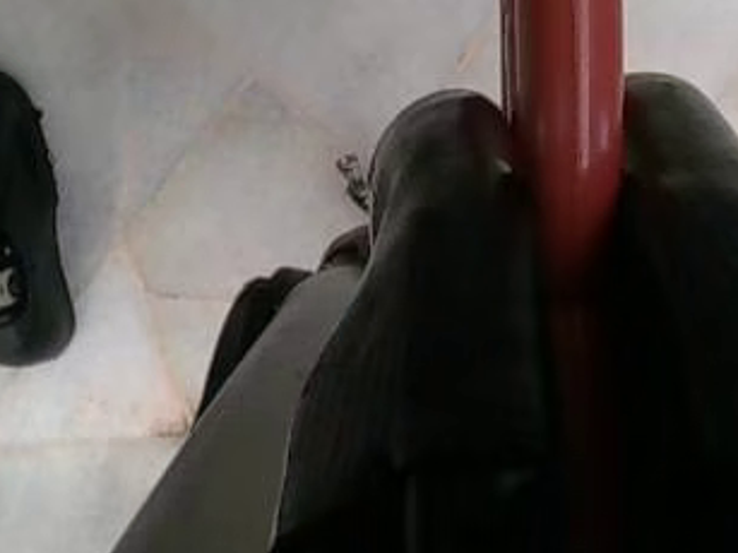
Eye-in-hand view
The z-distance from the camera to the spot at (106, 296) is 26 inches.
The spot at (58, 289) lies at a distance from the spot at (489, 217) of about 24 inches.
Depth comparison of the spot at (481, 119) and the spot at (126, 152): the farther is the spot at (126, 152).
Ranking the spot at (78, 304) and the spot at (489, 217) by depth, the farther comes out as the spot at (78, 304).
